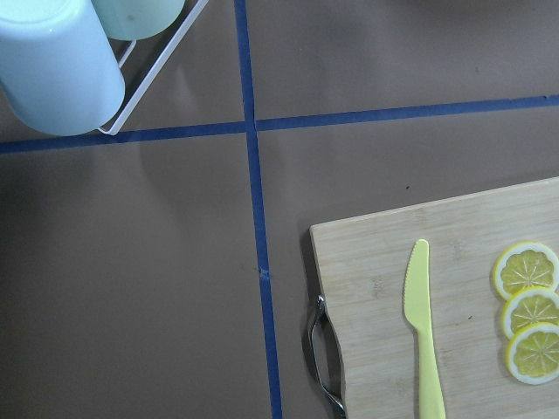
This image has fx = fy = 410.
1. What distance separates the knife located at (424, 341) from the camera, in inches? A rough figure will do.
14 inches
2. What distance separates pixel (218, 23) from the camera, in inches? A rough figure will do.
14 inches
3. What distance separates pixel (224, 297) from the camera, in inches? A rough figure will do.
15 inches
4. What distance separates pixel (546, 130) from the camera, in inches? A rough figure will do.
14 inches
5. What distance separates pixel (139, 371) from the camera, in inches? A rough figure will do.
15 inches
